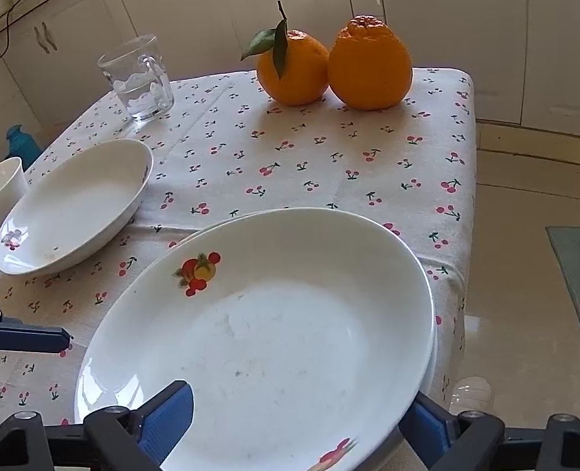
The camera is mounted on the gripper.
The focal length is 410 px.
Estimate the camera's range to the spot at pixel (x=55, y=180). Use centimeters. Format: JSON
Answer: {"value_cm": 40.1}
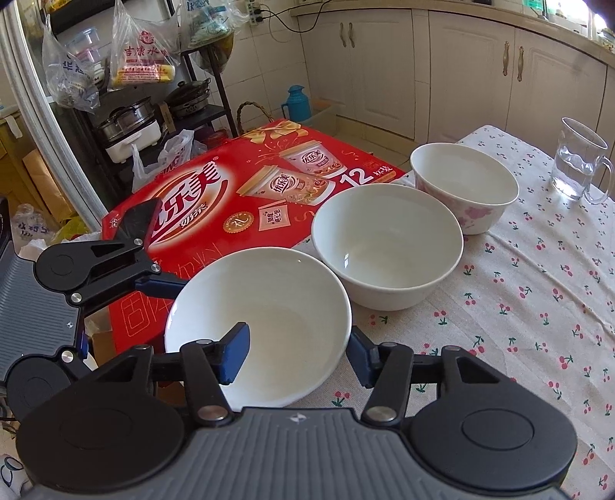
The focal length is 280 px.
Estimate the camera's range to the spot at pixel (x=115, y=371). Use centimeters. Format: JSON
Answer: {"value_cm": 7.1}
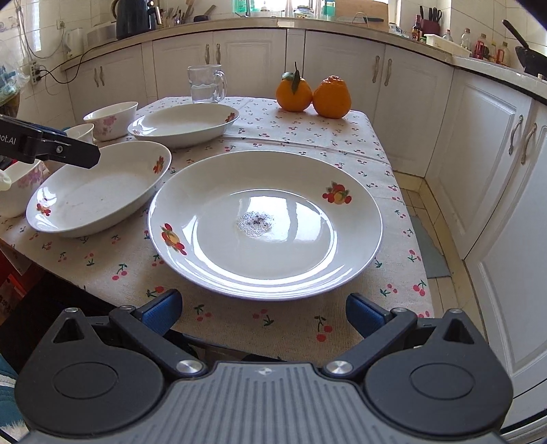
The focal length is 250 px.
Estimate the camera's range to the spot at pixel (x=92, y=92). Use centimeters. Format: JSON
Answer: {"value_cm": 125.3}
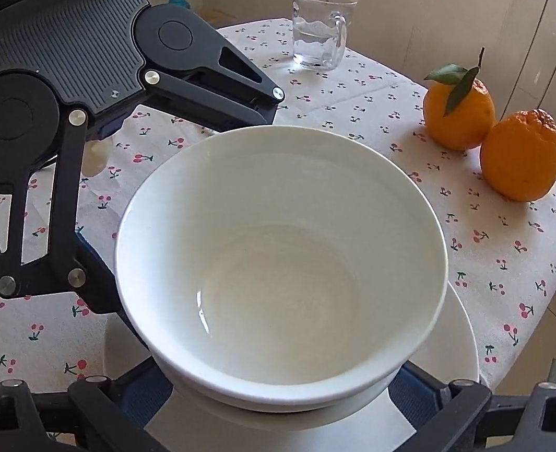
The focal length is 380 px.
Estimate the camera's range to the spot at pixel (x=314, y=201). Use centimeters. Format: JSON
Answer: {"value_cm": 15.6}
